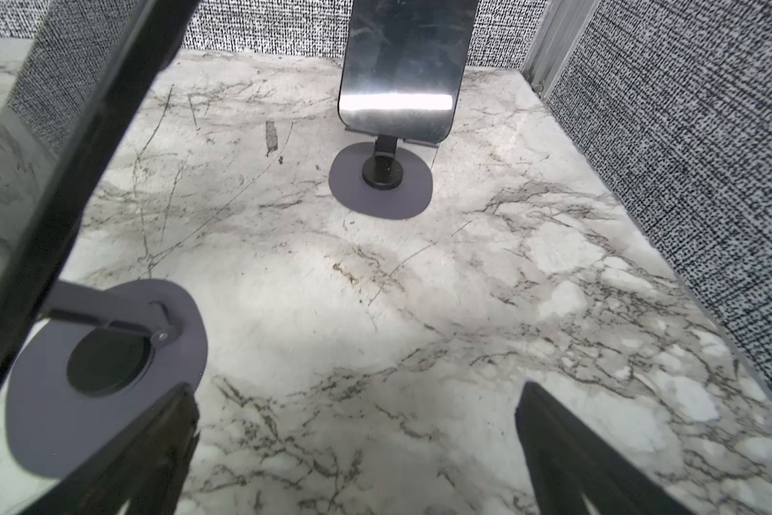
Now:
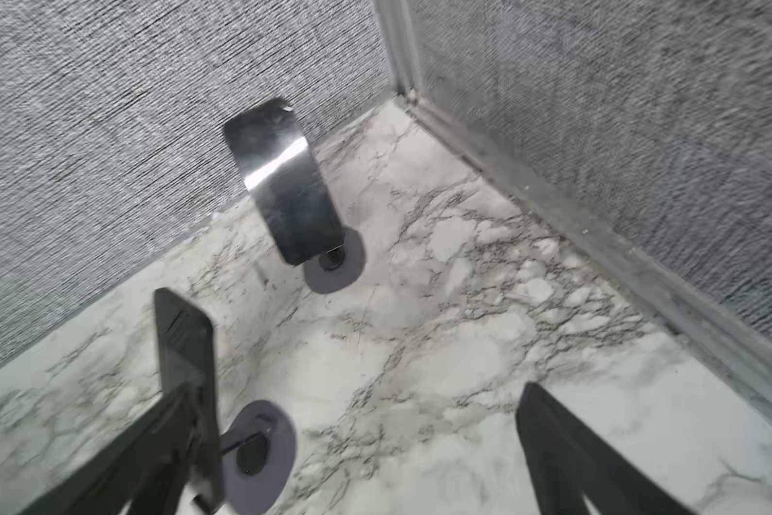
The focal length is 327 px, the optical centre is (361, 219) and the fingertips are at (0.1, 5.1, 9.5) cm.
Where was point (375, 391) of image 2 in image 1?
[370, 389]
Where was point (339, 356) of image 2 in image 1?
[334, 301]
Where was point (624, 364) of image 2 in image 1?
out of view
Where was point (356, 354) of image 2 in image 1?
[362, 314]
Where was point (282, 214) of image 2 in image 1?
[383, 37]
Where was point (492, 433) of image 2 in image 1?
out of view
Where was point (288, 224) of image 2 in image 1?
[379, 57]
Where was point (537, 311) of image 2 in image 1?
[687, 430]
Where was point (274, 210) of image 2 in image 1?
[375, 24]
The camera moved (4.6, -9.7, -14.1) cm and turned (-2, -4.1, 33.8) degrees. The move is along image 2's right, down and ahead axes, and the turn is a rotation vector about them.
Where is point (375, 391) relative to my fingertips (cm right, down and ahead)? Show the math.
Match in image 1: (370, 389)
Lens distortion: small
Corrected for the turn = (370, 389) rotated by (2, 4.1, -33.8) degrees = (482, 338)
Shift in x = 482 - 375 = 107 px
Pixels from centre = 482 - 361 = 121 px
Depth = (focal length * move right - pixels from centre * move ahead) / shift = (327 * 4.6 - 121 * (-14.1)) / 107 = (1504.2 - (-1706.1)) / 107 = 3210.3 / 107 = 30.0 cm
Right of the camera ≈ 1.3 cm
Down from the camera ≈ 14.8 cm
Offset = (right, down, depth) - fingertips = (1.3, 14.8, 30.0) - (0.1, 5.1, 9.5) = (1.2, 9.7, 20.5) cm
Between the fingers? no
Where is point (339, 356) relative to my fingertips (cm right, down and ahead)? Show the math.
Match in image 1: (334, 301)
Lens distortion: small, but non-square pixels can throw off triangulation
Estimated depth ≈ 33.8 cm
Right of the camera ≈ -2.3 cm
Down from the camera ≈ 13.3 cm
Offset = (right, down, depth) - fingertips = (-2.3, 13.3, 33.8) - (0.1, 5.1, 9.5) = (-2.4, 8.2, 24.3) cm
Between the fingers? no
